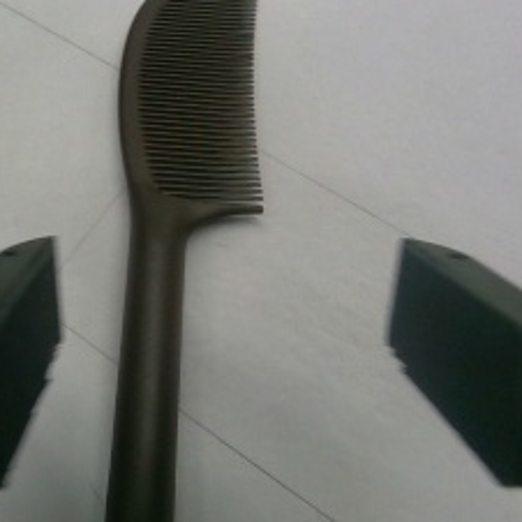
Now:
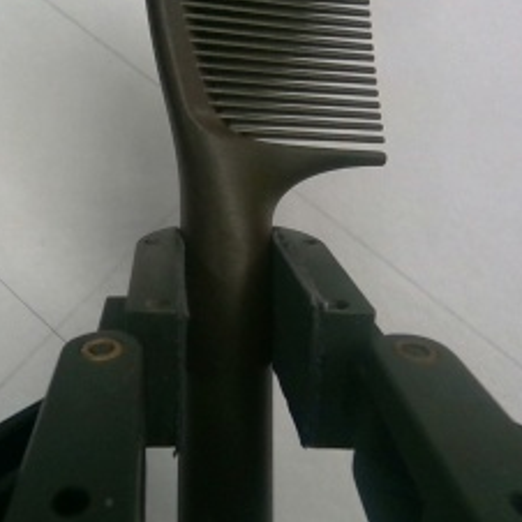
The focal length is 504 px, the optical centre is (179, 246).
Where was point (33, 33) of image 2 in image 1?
out of view
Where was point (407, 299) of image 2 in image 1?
[365, 229]
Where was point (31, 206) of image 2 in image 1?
[1, 192]
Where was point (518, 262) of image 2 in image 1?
[473, 180]
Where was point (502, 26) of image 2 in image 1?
out of view
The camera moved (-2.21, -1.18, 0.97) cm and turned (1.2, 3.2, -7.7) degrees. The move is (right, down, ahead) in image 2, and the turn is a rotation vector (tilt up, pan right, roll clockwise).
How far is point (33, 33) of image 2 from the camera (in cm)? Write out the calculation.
Match in image 1: out of view, so can't triangulate
Depth by eye ≈ 19.7 cm
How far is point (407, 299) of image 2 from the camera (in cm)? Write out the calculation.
Match in image 1: (365, 229)
Lens distortion: small
With the camera's turn undone = (365, 229) rotated by (-1.2, -3.2, 7.7) degrees = (334, 262)
Shift in x = 334 − 407 = -73 px
Pixels from centre = 334 − 179 = 155 px
Depth = (focal length × move right − pixels from centre × move ahead) ÷ shift = (504 × (-2.21) − 155 × 0.97) ÷ (-73) = (-1113.84 − 150.35) ÷ (-73) = -1264.19 ÷ (-73) = 17.3 cm
